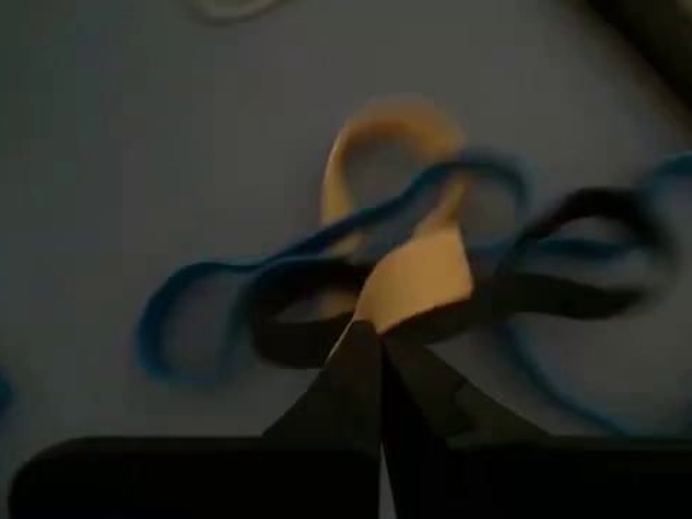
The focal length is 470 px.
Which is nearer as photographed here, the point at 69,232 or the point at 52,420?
the point at 52,420

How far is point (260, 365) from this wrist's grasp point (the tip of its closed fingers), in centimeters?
8.2

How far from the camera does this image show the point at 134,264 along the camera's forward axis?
7.54 inches

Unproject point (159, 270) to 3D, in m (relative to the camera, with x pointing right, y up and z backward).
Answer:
(-0.077, -0.004, -0.190)

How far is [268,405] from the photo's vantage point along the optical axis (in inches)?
6.82

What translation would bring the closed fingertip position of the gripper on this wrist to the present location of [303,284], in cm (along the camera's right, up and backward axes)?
(-2.5, 0.9, -7.3)

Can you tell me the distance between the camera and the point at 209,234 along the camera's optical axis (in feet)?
0.639

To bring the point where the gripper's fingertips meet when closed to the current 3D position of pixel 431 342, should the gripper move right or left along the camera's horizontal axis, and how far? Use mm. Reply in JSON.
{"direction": "right", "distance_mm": 24}

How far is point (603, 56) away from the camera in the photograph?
0.218 m

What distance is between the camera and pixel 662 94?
0.209m

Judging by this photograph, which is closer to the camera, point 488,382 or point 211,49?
point 488,382

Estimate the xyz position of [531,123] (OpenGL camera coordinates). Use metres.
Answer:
(0.081, 0.060, -0.208)

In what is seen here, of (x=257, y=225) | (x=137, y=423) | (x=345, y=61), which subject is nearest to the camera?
(x=137, y=423)

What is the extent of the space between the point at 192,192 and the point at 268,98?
0.056 metres

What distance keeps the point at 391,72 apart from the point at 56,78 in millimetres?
160

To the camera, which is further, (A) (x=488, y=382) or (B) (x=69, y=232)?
(B) (x=69, y=232)

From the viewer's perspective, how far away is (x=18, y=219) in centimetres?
19.9

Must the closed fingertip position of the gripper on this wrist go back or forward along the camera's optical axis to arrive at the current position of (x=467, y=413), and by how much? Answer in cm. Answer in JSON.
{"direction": "back", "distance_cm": 4.4}

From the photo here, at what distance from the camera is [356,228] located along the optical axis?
7.55 inches

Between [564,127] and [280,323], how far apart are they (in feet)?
0.488

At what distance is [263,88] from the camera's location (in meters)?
0.216

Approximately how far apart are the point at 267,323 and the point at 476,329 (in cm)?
7.9

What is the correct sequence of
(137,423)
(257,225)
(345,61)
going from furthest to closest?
(345,61), (257,225), (137,423)

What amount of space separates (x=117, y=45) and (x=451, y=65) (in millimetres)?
162

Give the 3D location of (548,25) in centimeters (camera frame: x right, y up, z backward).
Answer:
(9.6, 11.1, -22.4)

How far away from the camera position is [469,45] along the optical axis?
0.222 metres

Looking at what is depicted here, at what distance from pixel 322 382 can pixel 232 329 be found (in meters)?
0.115
